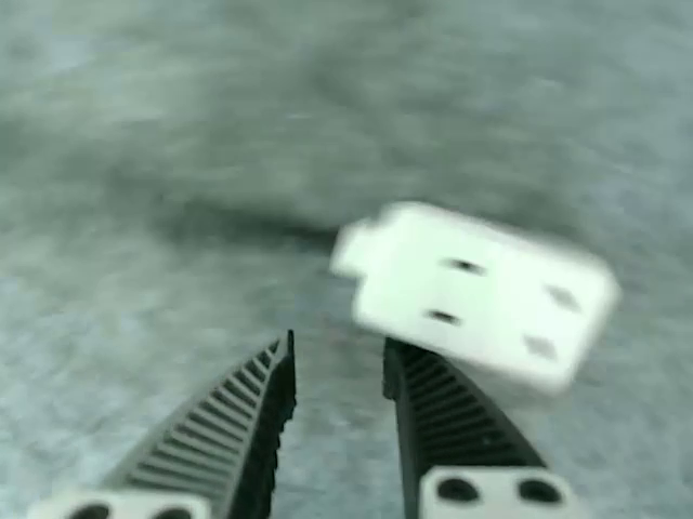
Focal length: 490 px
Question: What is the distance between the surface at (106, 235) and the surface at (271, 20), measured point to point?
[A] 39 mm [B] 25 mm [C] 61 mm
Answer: C

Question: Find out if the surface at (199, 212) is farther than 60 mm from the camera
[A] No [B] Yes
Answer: B

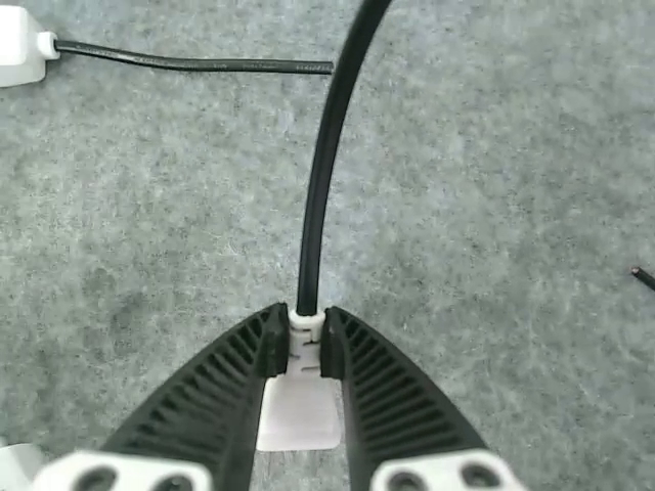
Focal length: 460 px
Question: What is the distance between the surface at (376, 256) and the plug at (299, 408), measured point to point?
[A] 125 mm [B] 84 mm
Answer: B

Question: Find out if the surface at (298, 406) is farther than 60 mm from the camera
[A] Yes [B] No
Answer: A

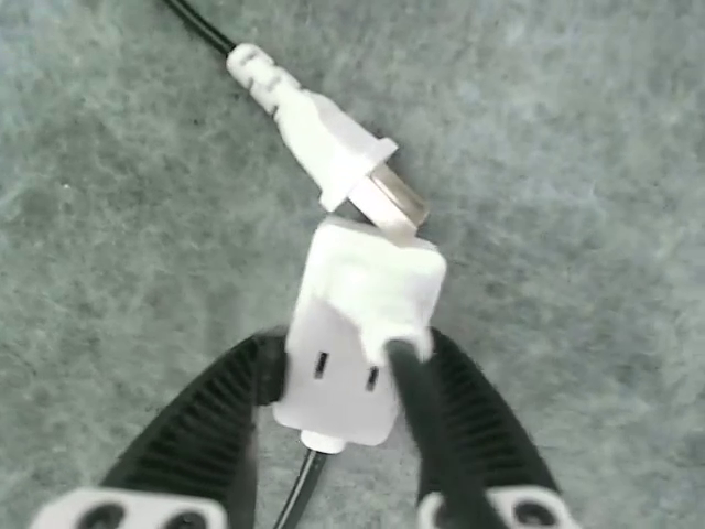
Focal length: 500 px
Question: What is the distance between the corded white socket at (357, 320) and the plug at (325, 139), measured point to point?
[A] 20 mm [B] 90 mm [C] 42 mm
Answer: C

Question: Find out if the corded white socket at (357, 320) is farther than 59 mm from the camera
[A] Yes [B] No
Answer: A

